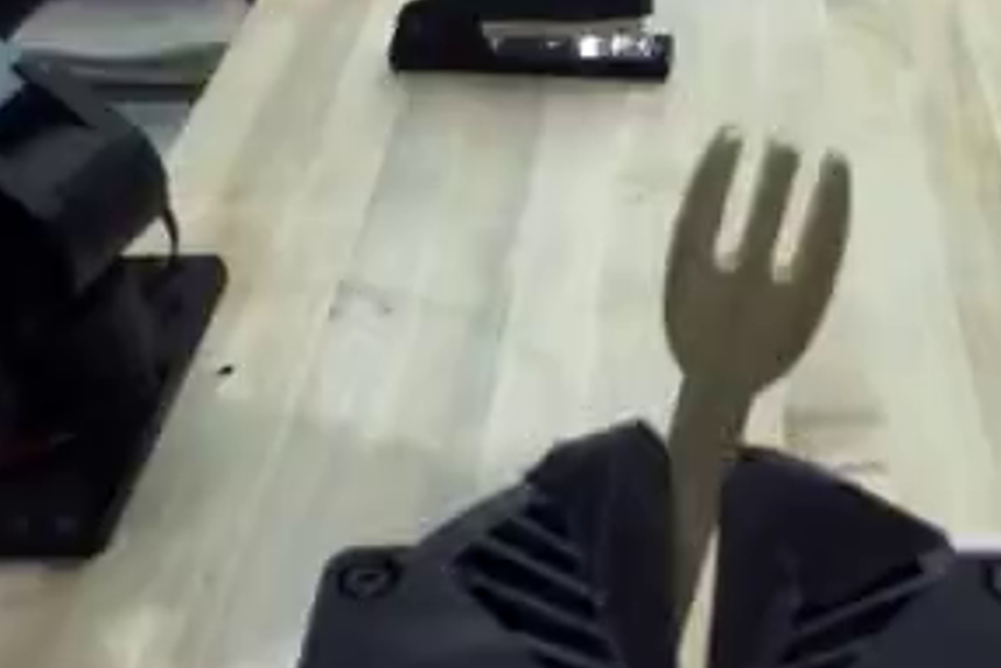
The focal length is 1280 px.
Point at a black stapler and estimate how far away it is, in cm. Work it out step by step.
Position in the image: (530, 22)
Endpoints: (397, 24), (642, 24)
Size in the image = 642 - 397 = 245 px
Real size ≈ 15.4 cm
Distance = focal length × real size / size in the image = 1280 × 15.4 / 245 = 80.5 cm
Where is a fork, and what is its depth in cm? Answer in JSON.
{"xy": [747, 309], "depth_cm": 19.7}
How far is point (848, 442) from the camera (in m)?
0.58
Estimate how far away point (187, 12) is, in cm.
130.4
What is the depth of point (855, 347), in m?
0.63
